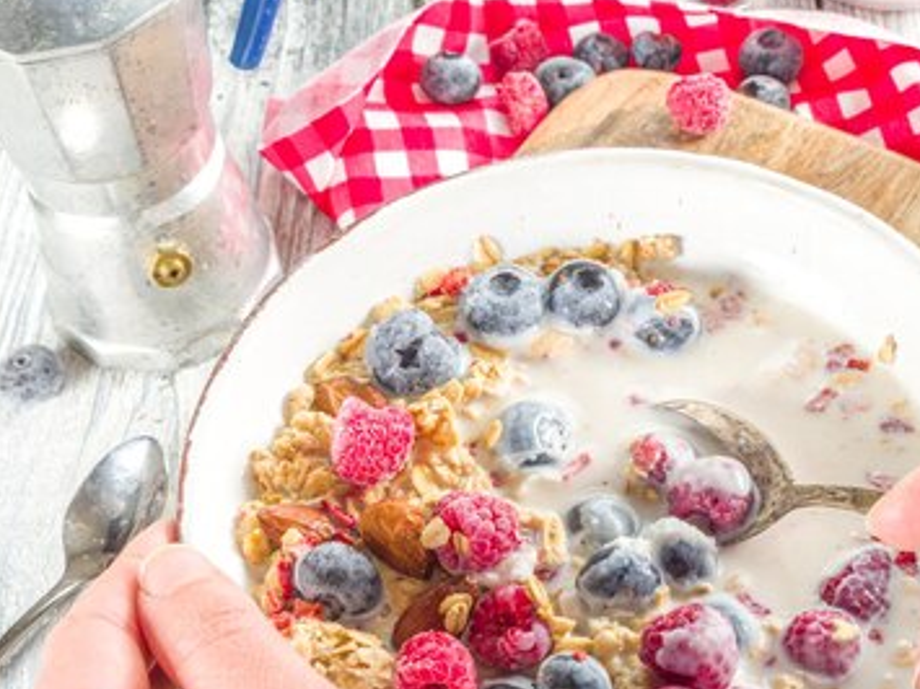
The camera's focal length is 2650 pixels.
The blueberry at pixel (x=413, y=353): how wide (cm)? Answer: around 1.9 centimetres
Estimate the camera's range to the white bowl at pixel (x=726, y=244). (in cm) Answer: around 61.4 centimetres
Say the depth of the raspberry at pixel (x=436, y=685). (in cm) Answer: around 52.9 centimetres
